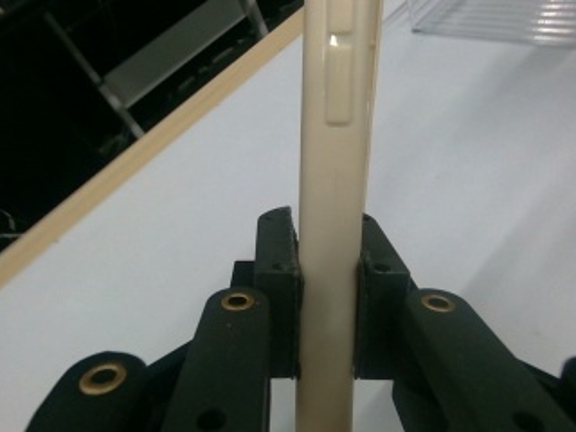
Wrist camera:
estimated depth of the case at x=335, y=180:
7.6 cm
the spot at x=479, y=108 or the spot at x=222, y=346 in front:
the spot at x=222, y=346
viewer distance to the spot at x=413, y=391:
6.9 cm
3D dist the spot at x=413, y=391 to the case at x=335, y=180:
4.1 cm
